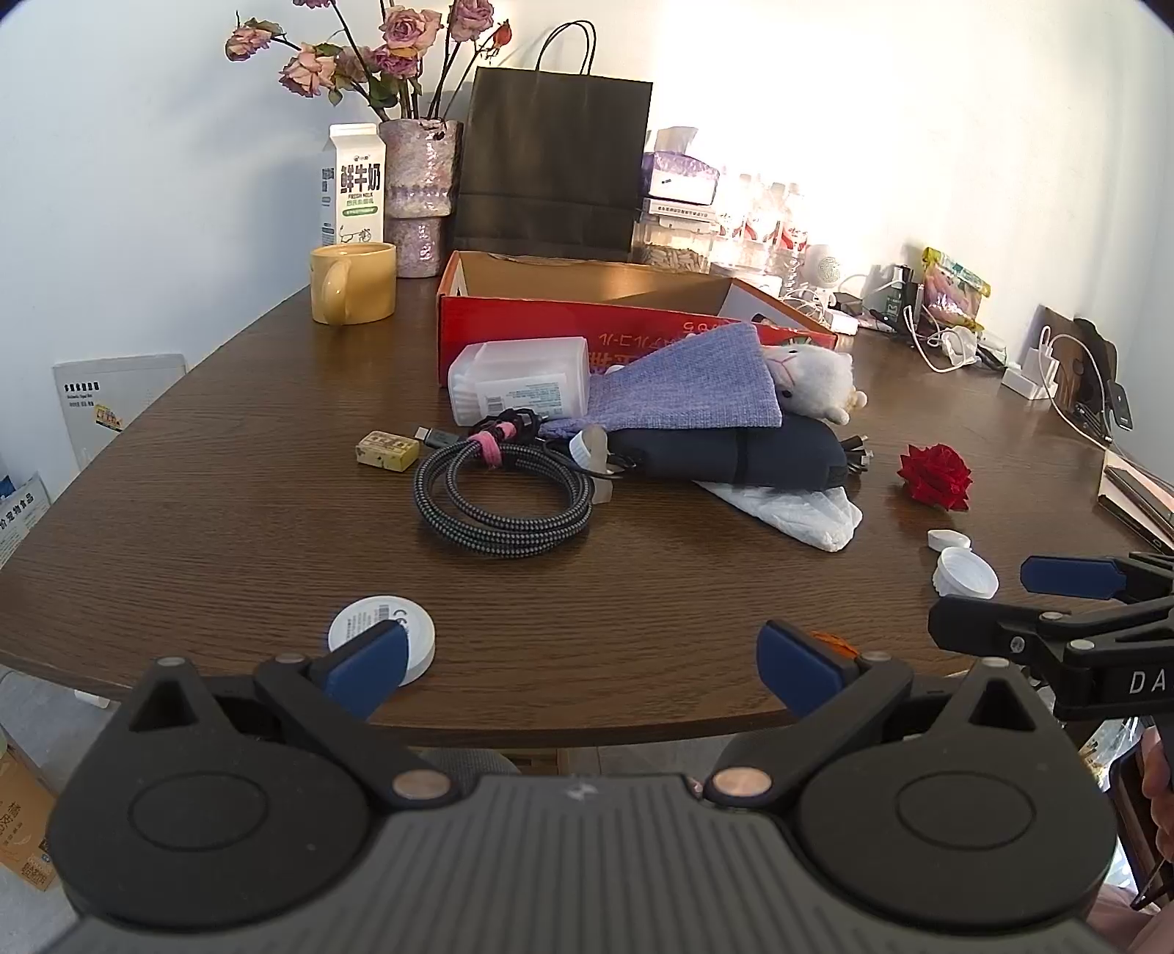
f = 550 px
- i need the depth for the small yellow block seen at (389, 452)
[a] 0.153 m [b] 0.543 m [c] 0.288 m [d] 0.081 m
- c
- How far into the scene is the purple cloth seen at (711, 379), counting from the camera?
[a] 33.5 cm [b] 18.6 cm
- a
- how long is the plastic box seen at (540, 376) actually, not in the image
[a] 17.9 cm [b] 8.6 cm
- b
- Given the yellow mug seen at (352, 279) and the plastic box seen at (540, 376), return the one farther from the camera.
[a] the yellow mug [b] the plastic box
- a
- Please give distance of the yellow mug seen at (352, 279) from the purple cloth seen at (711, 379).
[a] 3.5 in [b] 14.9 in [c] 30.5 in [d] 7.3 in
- b
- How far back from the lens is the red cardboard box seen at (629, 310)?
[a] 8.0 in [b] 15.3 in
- b
